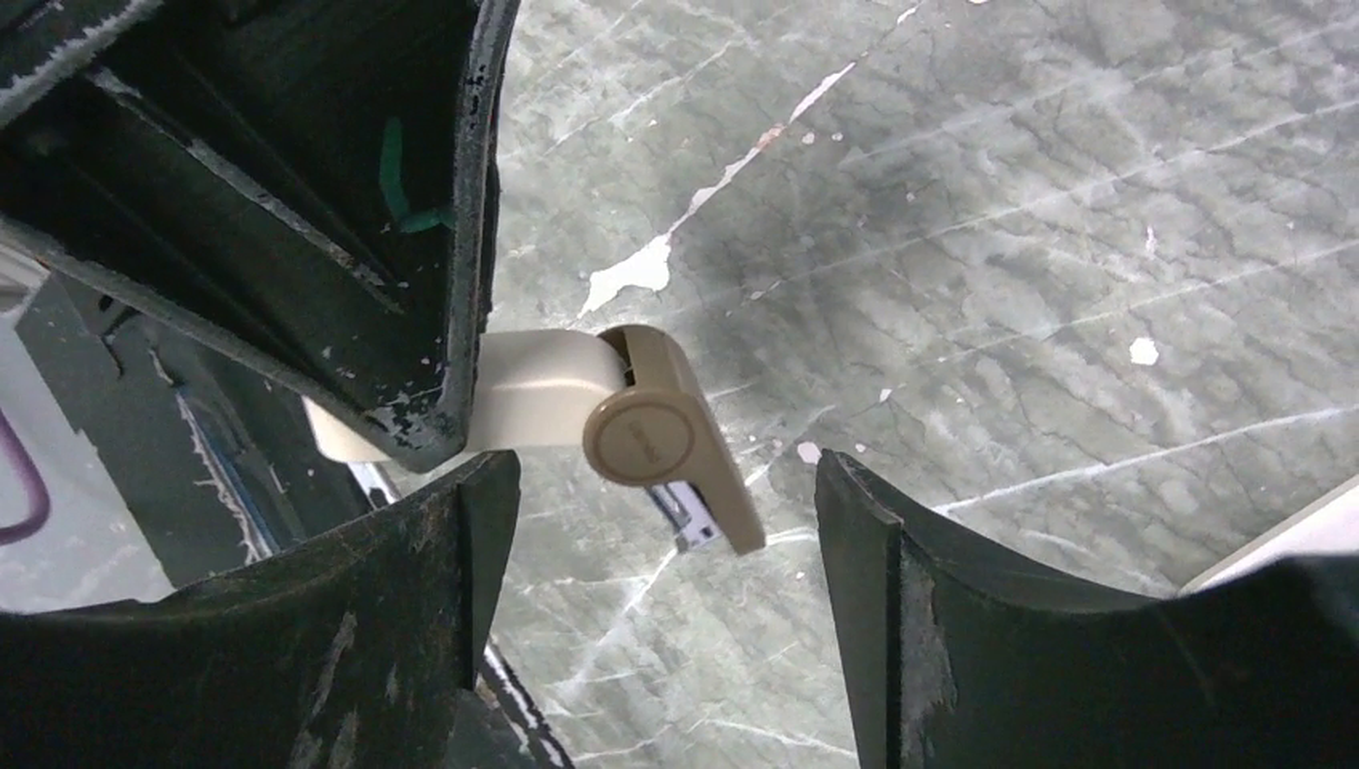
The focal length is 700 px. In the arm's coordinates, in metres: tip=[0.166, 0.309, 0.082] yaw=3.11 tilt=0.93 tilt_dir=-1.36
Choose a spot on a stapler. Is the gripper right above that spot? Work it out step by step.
Stapler: at (587, 391)
Going straight down, the gripper lands at: (665, 468)
Gap right in the picture ≈ -0.011 m
Gap up in the picture ≈ 0.017 m
Picture right, in the arm's axes = (cos(yaw), sin(yaw)) = (cos(3.11), sin(3.11)) = (-1.000, 0.032)
Picture up, in the arm's axes = (-sin(yaw), cos(yaw)) = (-0.032, -1.000)
Move = gap right × picture right + gap up × picture up = -0.011 × (-1.000, 0.032) + 0.017 × (-0.032, -1.000) = (0.010, -0.017) m
Goal = tip + move = (0.166, 0.309) + (0.010, -0.017) = (0.176, 0.292) m
Distance to move = √(0.010² + (-0.017)²) = 0.01972 m
Lined up (within 0.02 m)? 0.01972 < 0.02, so yes
